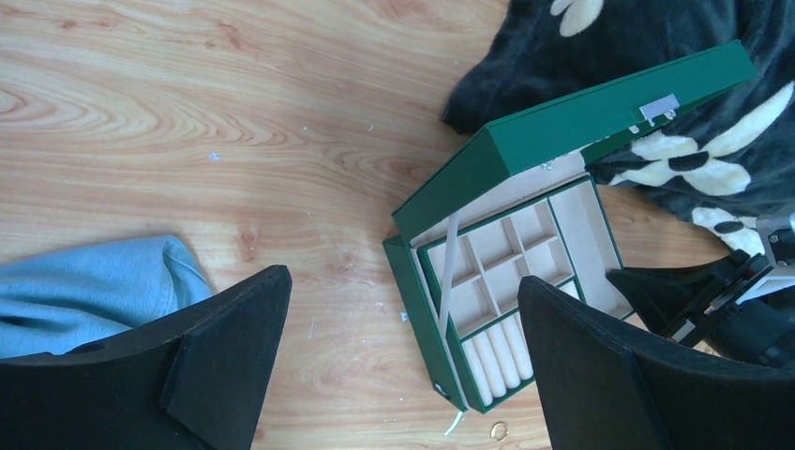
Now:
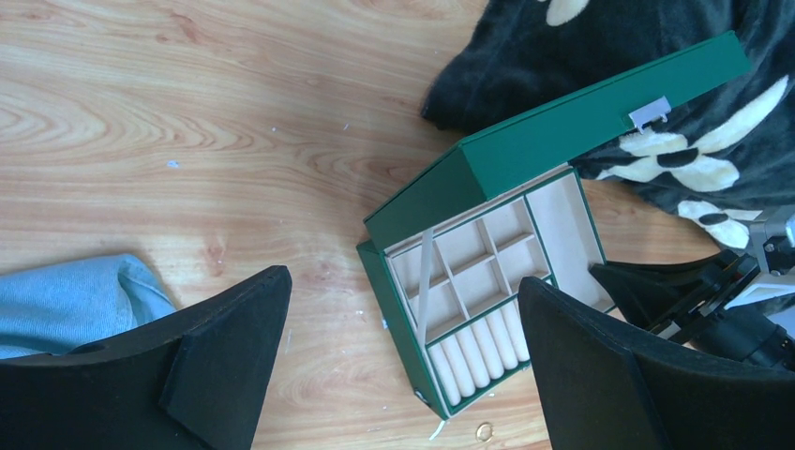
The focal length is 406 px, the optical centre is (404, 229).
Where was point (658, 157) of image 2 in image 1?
[669, 160]
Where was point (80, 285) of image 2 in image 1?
[129, 260]
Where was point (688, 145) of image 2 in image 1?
[698, 149]
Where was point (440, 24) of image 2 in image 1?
[460, 37]
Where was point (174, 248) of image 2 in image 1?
[211, 234]
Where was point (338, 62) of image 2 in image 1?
[366, 69]
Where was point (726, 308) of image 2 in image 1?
[738, 303]
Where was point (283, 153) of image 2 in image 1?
[313, 150]
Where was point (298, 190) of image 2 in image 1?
[326, 185]
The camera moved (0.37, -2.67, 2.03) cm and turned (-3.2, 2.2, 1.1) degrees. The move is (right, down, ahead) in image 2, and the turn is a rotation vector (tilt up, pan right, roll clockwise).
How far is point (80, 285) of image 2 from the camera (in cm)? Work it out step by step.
Same point in image 1: (129, 260)
Lens distortion: small
With the camera's turn undone = (129, 260) rotated by (3.2, -2.2, -1.1) degrees = (107, 243)
Shift in y = 243 - 285 = -42 px
Pixels from centre = 243 - 229 = 14 px
Depth = (focal length * move down - pixels from centre * move ahead) / shift = (406 * (-2.67) - 14 * 2.03) / (-42) = (-1084.02 - 28.42) / (-42) = -1112.44 / (-42) = 26.5 cm
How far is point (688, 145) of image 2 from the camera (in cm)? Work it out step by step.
Same point in image 1: (698, 149)
Lens distortion: small
With the camera's turn undone = (698, 149) rotated by (3.2, -2.2, -1.1) degrees = (677, 122)
Shift in y = 122 - 145 = -23 px
Pixels from centre = 122 - 229 = -107 px
Depth = (focal length * move down - pixels from centre * move ahead) / shift = (406 * (-2.67) - (-107) * 2.03) / (-23) = (-1084.02 - (-217.21)) / (-23) = -866.81 / (-23) = 37.7 cm
